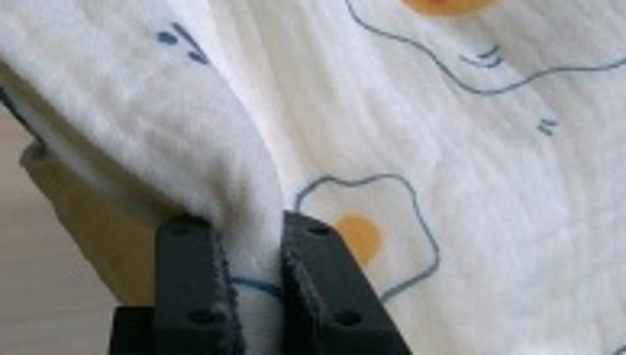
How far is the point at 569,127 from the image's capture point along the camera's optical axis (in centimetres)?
18.2

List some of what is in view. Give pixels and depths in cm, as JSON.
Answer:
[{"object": "cloth", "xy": [469, 162], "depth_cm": 15.7}]

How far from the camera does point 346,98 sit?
138 millimetres

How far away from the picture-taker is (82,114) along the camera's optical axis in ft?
0.28

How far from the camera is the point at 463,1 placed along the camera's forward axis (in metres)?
0.18

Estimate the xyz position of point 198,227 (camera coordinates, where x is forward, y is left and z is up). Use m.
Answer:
(0.094, 0.016, -0.007)

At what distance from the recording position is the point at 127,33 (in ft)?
0.31

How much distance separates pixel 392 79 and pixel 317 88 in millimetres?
29

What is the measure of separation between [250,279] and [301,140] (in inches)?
1.45

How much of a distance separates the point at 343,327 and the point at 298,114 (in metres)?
0.06

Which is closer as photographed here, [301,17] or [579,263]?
[301,17]

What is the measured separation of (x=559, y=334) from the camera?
156 millimetres

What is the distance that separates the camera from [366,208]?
124 mm

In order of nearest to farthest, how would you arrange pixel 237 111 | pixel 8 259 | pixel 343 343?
pixel 343 343 → pixel 237 111 → pixel 8 259

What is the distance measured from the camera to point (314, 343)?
0.254 ft

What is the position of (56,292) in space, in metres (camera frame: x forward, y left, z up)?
(0.353, 0.136, -0.061)

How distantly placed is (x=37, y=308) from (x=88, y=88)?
28.6 centimetres

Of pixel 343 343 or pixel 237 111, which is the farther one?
pixel 237 111
